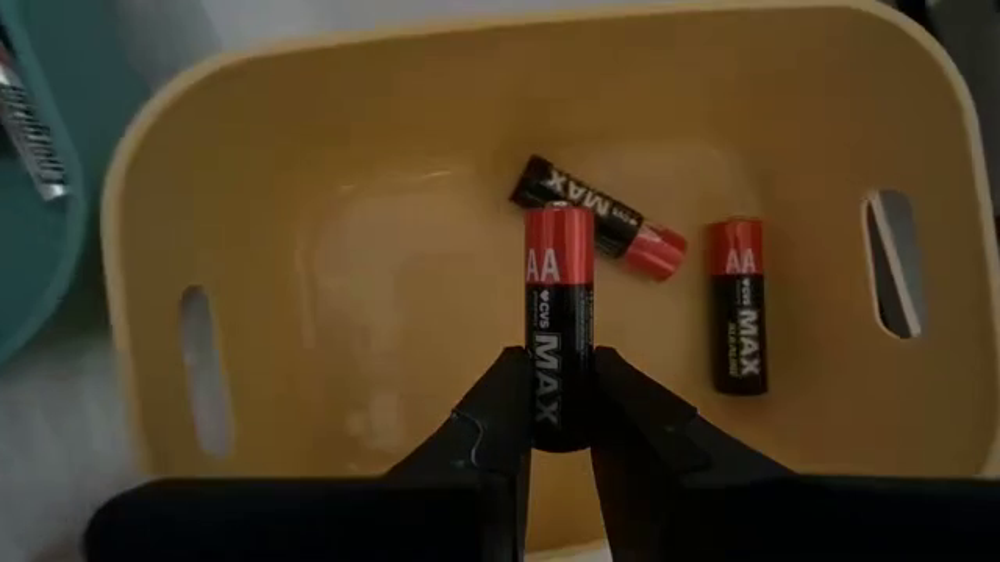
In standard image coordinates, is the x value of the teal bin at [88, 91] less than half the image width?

yes

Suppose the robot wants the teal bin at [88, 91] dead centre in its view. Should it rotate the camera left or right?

left

